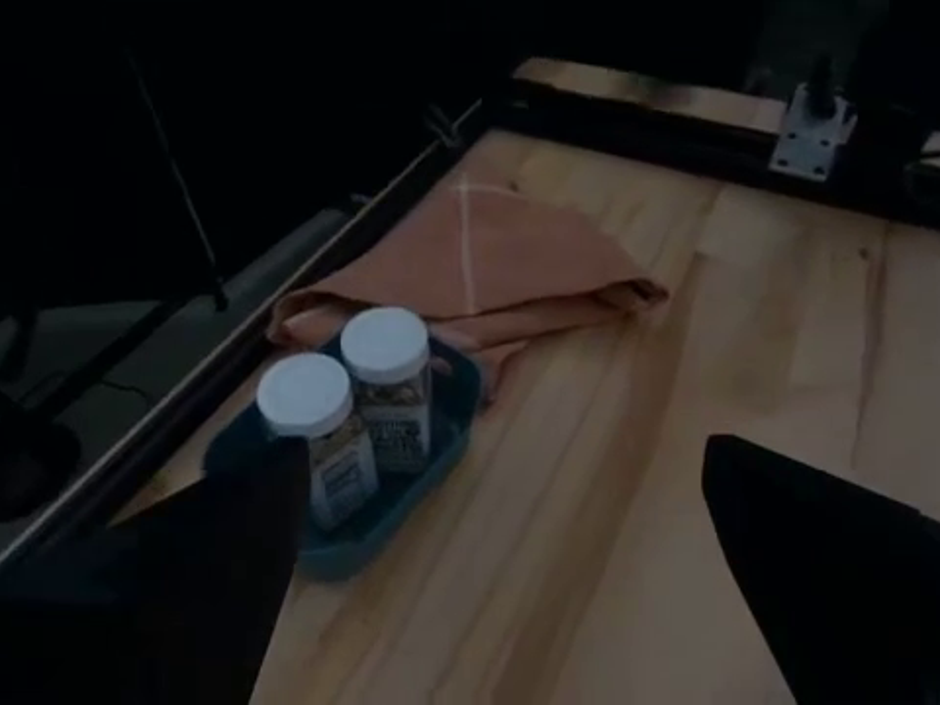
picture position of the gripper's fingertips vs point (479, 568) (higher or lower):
Higher.
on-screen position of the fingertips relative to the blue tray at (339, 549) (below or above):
Above.
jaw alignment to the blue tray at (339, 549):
Left by 6.8 cm, down by 14.2 cm.
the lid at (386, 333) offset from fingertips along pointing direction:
21.8 cm.
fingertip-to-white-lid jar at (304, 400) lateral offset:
Left by 8.2 cm.
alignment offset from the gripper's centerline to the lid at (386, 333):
Left by 4.6 cm, down by 4.5 cm.
